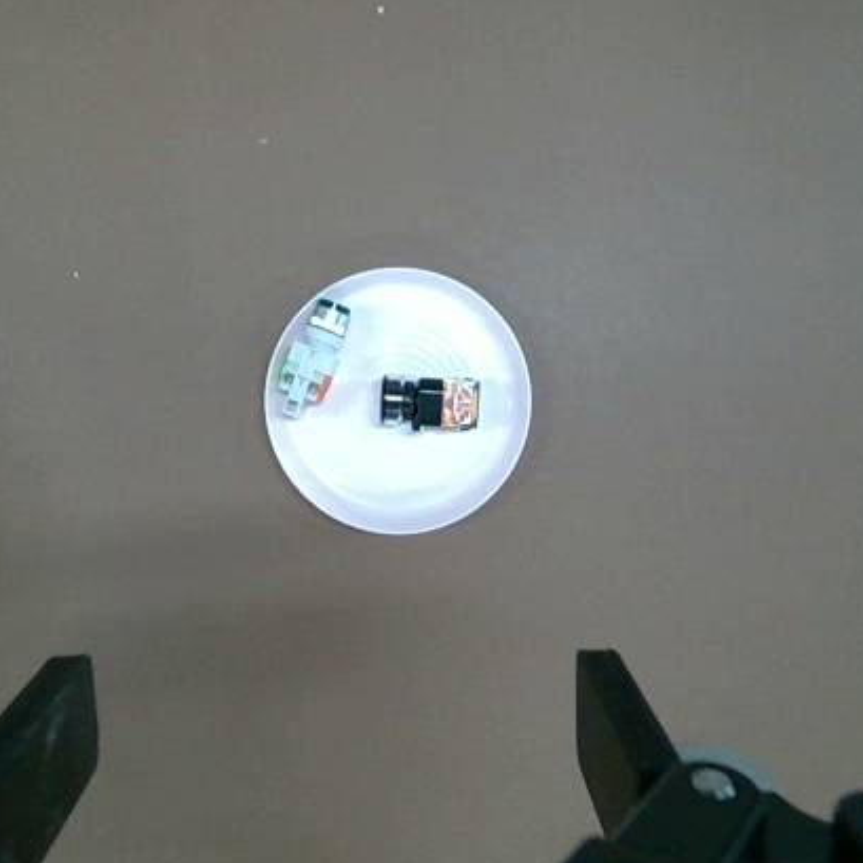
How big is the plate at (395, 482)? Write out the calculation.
Physical size ≈ 18.5 cm
Opposite edges: (264, 401), (530, 401)
Apparent size = 530 - 264 = 266 px
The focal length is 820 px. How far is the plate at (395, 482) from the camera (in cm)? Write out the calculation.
Distance = focal length * physical size / apparent size = 820 * 18.5 / 266 = 57.0 cm
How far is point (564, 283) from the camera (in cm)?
58.1
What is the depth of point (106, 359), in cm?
59.1
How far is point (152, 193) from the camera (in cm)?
59.4
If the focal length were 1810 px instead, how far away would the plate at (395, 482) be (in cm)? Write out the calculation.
Distance = focal length * physical size / apparent size = 1810 * 18.5 / 266 = 125.9 cm
